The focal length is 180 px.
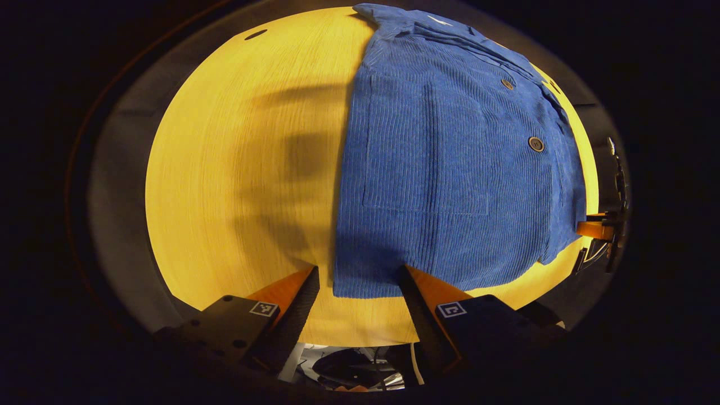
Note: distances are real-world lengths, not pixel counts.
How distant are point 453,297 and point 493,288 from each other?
0.134 m

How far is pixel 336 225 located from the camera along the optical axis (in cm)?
14.6

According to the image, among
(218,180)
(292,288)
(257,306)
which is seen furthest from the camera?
(218,180)

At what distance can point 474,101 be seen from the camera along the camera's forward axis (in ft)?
0.448

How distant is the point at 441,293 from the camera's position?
9.1 cm

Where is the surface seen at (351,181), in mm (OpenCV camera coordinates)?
(-6, -23, 141)

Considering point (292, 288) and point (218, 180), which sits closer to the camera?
point (292, 288)

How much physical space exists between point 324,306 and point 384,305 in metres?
0.060

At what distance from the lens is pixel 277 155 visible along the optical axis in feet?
0.460

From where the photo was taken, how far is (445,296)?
0.087m

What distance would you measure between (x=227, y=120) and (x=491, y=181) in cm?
28.8

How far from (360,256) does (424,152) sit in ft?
0.374

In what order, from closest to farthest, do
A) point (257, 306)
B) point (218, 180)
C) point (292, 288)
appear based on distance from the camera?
1. point (257, 306)
2. point (292, 288)
3. point (218, 180)

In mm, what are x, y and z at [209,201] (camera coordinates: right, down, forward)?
(-162, -7, 144)

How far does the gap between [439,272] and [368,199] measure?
0.101 m

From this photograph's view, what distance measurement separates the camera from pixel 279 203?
144 millimetres

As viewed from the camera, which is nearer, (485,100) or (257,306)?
(257,306)

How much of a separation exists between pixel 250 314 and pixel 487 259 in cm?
20.2

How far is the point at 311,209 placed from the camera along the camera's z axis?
0.144 meters

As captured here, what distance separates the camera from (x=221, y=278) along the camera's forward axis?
154mm

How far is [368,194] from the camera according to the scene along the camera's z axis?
14.1 cm

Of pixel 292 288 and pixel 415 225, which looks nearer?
pixel 292 288

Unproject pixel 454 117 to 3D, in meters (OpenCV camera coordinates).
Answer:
(0.092, -0.100, 0.138)
